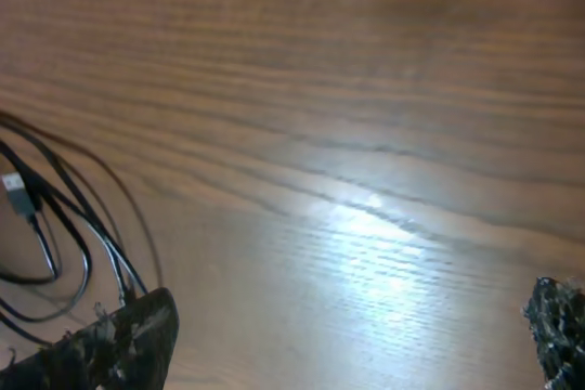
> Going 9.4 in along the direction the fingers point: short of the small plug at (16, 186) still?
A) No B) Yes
A
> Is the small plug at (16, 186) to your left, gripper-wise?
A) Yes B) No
A
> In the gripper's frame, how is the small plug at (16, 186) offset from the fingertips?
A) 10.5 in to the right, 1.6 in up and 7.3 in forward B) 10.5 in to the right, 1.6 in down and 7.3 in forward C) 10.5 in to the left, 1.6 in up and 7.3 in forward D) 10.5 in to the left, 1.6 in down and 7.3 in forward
D
